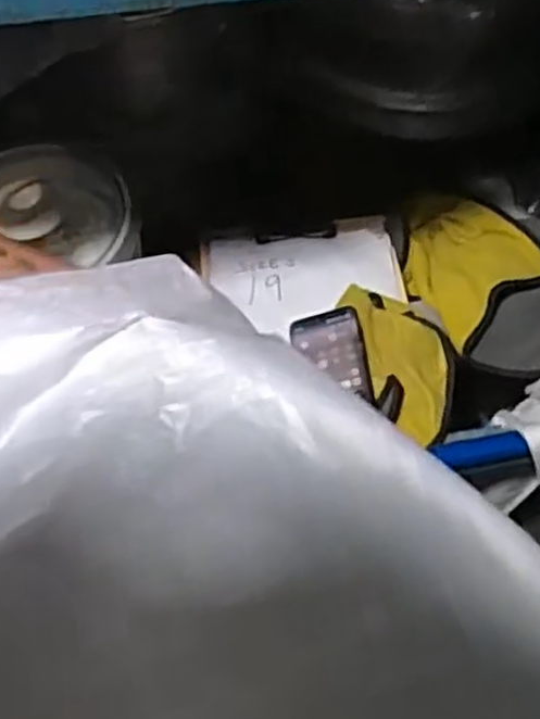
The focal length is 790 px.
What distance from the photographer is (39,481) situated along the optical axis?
0.34m

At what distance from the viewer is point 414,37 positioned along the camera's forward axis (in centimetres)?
98.0

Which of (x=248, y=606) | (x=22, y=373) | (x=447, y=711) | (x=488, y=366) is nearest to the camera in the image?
(x=447, y=711)

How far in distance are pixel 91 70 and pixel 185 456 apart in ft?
2.35

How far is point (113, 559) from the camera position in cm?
32.3

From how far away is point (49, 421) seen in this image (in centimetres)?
34.7

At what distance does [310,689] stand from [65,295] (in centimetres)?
19.0

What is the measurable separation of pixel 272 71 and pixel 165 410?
0.79 meters

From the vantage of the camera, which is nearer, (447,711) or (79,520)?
(447,711)

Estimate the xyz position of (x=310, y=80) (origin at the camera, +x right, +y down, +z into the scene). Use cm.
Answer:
(5.6, -38.9, 105.4)

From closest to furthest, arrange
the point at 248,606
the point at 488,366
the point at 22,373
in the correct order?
the point at 248,606 < the point at 22,373 < the point at 488,366

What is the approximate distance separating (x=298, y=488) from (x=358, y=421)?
3.9 cm

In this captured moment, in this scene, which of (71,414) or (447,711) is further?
(71,414)

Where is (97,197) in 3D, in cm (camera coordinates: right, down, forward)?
(-19.8, -18.8, 89.2)

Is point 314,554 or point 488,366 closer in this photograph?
point 314,554

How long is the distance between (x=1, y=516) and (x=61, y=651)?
0.06 m

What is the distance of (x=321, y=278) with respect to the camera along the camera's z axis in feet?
3.02

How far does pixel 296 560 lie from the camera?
1.035 ft

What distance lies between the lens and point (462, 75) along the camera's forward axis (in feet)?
3.45

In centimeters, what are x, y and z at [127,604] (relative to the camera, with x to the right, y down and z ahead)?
(-5.2, 8.7, 31.6)

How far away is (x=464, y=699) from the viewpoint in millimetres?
284

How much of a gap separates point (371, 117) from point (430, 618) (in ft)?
3.13

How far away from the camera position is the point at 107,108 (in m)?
0.98
